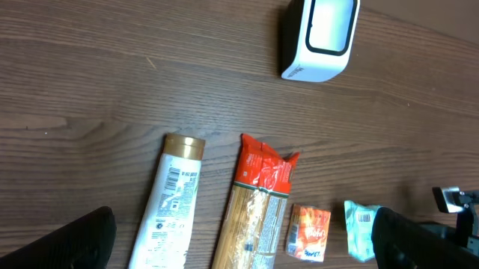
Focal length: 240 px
Q1. Is the separation between the pale green packet and the tool tip below 20 cm? Answer yes or no.
A1. no

Q2. Compute the displacement from the fingertips to the tube seen at column 162, row 243 in the end-effector frame.
A2. left 9.2 cm; down 16.7 cm; forward 12.9 cm

